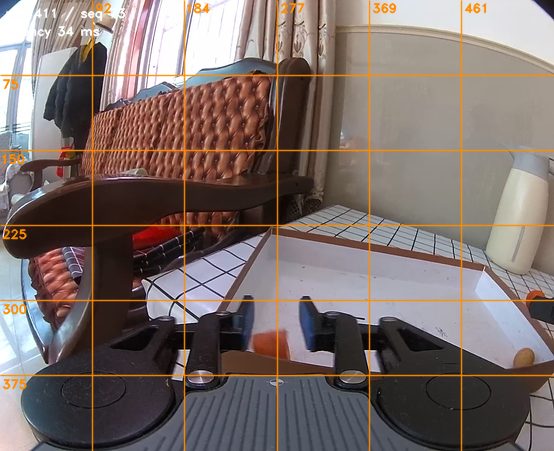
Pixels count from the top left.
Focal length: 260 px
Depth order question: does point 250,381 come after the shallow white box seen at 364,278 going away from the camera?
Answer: no
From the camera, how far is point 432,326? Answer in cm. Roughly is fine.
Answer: 24 centimeters
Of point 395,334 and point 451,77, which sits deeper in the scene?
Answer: point 451,77
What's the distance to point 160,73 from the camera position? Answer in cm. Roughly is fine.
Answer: 144 centimeters
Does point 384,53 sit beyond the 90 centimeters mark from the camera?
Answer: no
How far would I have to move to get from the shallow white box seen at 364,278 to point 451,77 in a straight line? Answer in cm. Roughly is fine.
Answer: 60 centimeters
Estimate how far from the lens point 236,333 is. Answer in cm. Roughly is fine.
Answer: 10 centimeters
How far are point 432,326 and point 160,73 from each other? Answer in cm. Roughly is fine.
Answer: 203 centimeters
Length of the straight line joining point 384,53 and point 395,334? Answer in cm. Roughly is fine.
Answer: 77 centimeters
